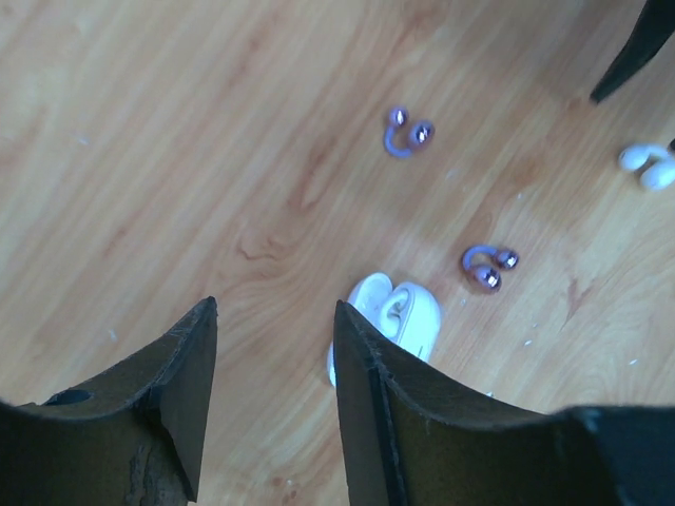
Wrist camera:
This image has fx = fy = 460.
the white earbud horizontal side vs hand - right
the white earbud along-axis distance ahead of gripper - 0.11 m
